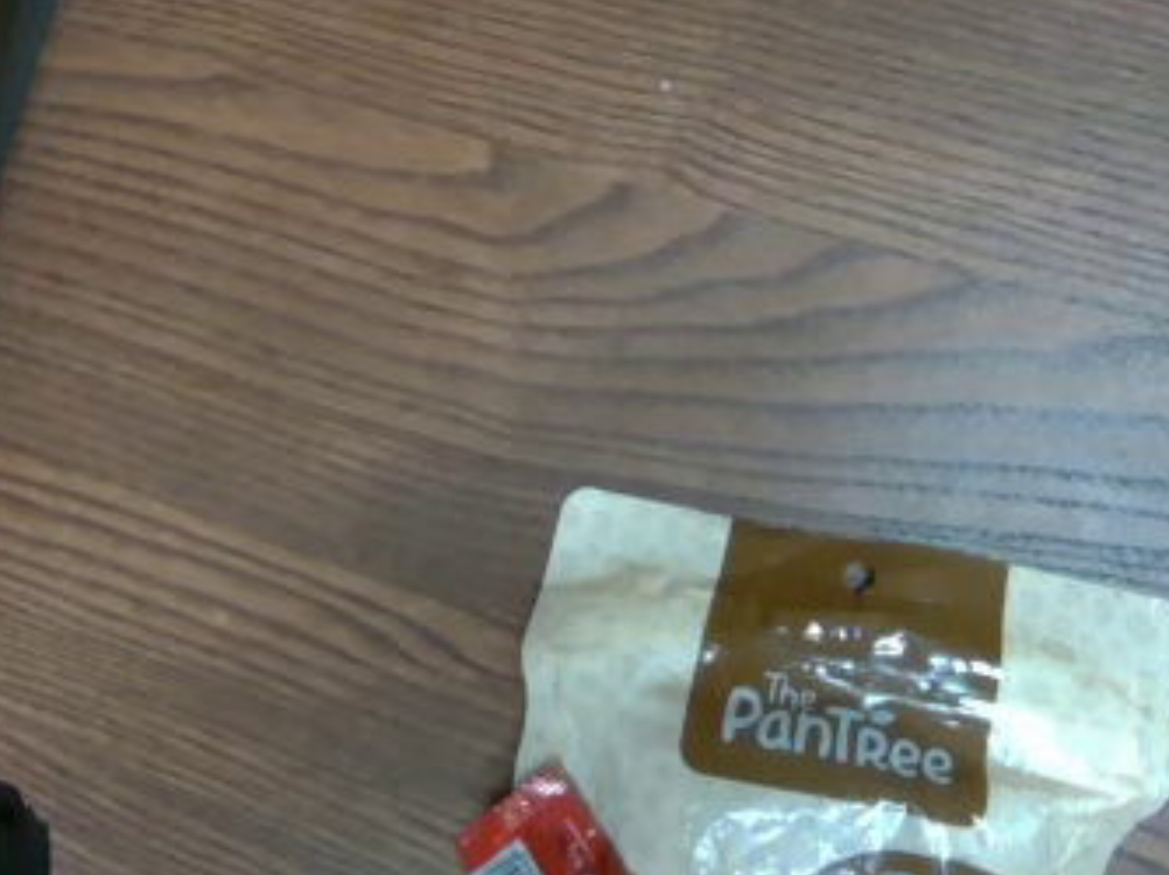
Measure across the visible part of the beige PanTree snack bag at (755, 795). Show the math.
Real size ≈ 14.8 cm
Edge pixels: (519, 754), (1112, 857)
Size in pixels = √((1112 − 519)² + (857 − 754)²) = 602 px
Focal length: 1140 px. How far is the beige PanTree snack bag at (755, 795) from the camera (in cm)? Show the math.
Distance = focal length × real size / size in pixels = 1140 × 14.8 / 602 = 28.0 cm
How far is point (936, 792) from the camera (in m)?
0.27
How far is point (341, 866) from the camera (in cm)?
30.1
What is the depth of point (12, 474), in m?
0.33
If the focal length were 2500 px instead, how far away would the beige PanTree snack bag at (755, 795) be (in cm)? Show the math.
Distance = focal length × real size / size in pixels = 2500 × 14.8 / 602 = 61.5 cm
